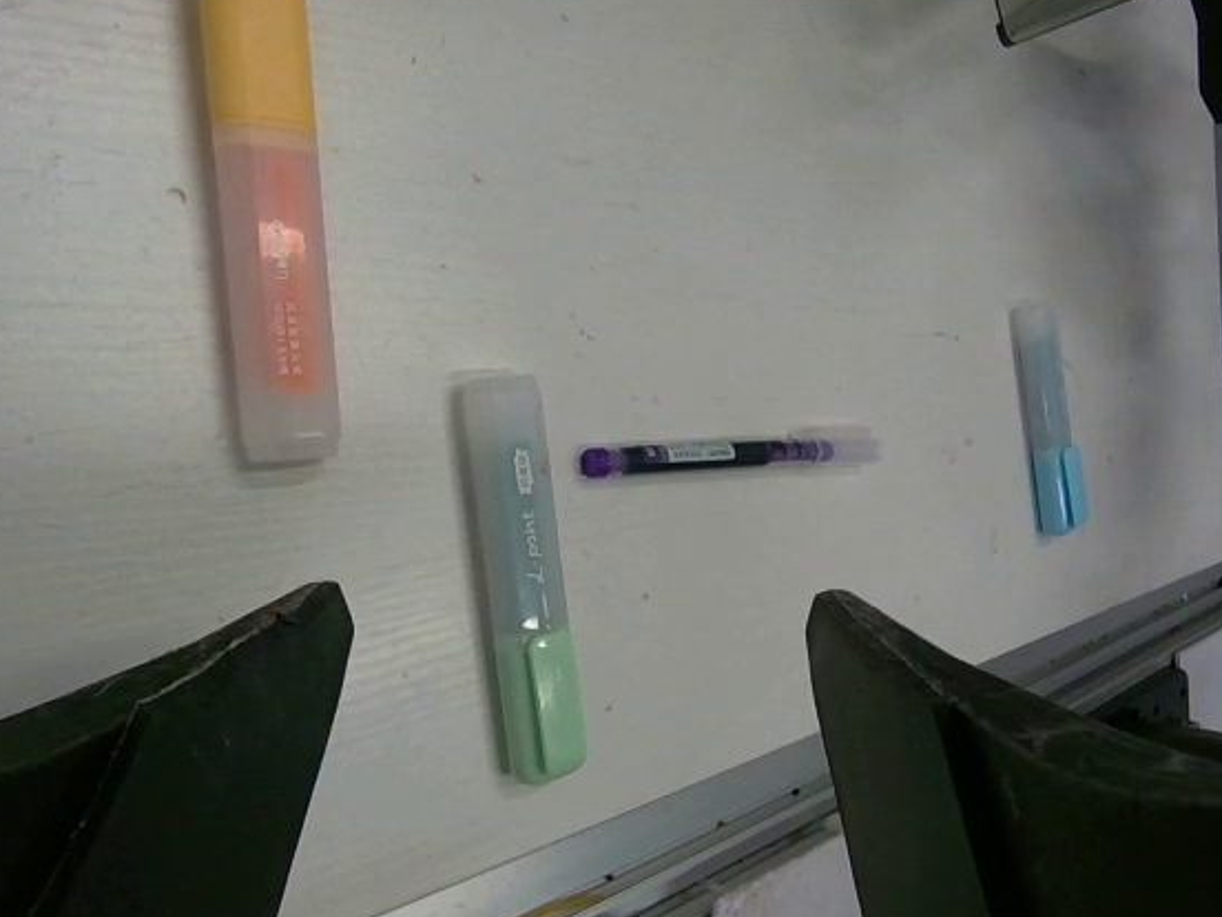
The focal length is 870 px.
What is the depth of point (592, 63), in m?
0.273
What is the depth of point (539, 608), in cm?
24.8
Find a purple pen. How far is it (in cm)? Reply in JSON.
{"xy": [846, 446], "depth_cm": 35.1}
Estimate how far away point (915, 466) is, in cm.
37.9
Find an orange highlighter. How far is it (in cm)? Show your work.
Location: (251, 7)
Edge pixels: (219, 218), (321, 209)
Size in pixels = sqrt((321 - 219)^2 + (218 - 209)^2) = 102 px
Real size: about 2.3 cm
Distance from the camera = focal length * real size / size in pixels = 870 * 2.3 / 102 = 19.6 cm
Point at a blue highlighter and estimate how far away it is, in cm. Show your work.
Location: (1057, 466)
Edge pixels: (1035, 304), (1065, 533)
Size in pixels = sqrt((1065 - 1035)^2 + (533 - 304)^2) = 231 px
Real size: about 11.5 cm
Distance from the camera = focal length * real size / size in pixels = 870 * 11.5 / 231 = 43.3 cm
